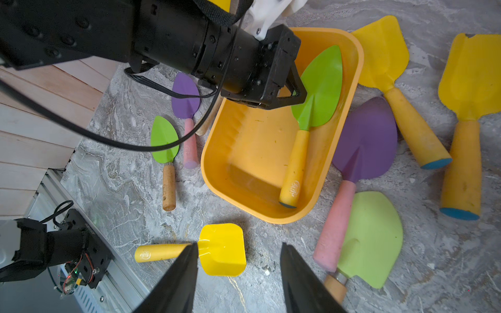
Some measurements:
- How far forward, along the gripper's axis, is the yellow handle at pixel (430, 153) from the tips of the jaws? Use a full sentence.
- In the pointing direction, the distance still to close between the jaws and the yellow handle at pixel (430, 153) is 11.0 cm.
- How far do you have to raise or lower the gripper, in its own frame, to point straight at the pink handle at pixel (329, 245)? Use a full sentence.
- The gripper's vertical error to the pink handle at pixel (329, 245), expressed in its own frame, is 9.2 cm down.
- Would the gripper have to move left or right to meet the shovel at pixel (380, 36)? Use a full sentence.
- Horizontally, the shovel at pixel (380, 36) is offset from the gripper to the right.
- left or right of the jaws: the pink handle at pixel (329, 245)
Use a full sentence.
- Compared with the jaws, the pink handle at pixel (329, 245) is off to the right.
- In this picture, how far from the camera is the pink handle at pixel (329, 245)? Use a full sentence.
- From the viewpoint of this photo, the pink handle at pixel (329, 245) is 20.4 cm away.
